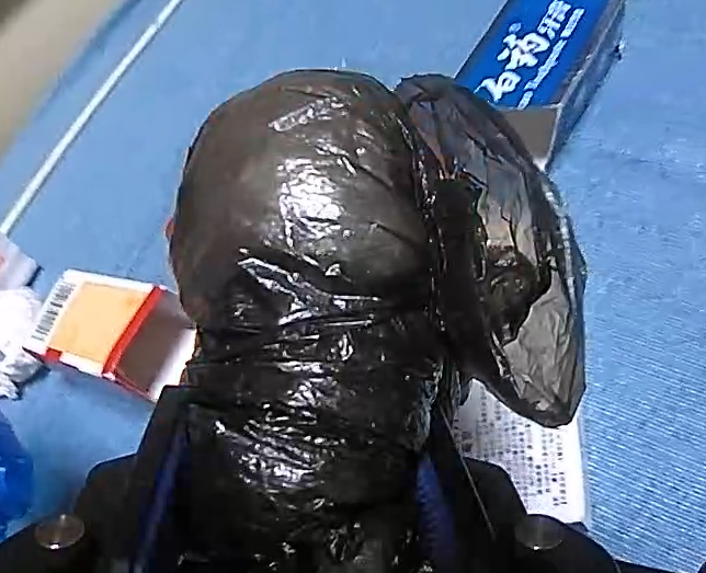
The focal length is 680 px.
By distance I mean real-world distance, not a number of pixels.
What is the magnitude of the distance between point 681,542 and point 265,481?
15.1 centimetres

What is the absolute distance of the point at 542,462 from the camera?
0.657ft

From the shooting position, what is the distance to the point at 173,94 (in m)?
0.488

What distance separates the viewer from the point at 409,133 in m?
0.109

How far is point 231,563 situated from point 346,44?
0.379 m

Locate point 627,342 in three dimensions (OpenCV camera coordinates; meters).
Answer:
(0.096, 0.021, 0.223)

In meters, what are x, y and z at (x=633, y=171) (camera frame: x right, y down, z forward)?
(0.117, -0.045, 0.260)

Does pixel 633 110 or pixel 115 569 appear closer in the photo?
pixel 115 569

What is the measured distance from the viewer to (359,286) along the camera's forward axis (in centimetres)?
9.7

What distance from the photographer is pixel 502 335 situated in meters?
0.109

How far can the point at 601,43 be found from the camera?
10.37 inches

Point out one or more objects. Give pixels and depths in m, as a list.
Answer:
- crumpled black plastic bag (325, 330): 0.095 m

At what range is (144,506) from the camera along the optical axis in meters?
0.083

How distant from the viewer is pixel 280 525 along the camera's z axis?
90 mm

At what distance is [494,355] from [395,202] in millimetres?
30

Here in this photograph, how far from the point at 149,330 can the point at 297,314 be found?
211 mm

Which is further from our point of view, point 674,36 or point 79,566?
point 674,36

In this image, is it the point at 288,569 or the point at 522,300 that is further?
the point at 522,300
